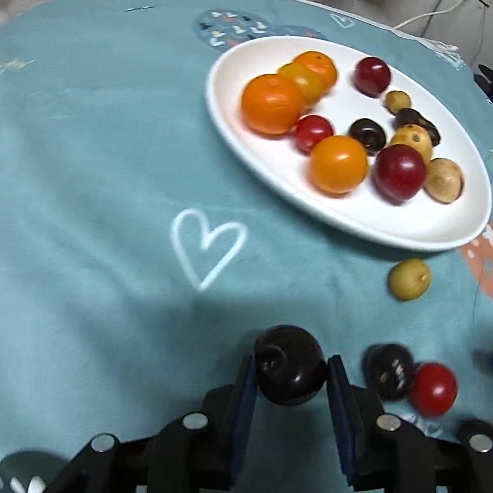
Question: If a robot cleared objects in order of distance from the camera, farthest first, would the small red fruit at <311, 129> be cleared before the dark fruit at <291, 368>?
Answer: yes

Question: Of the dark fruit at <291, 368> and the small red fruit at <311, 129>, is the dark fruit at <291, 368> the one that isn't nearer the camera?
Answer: no

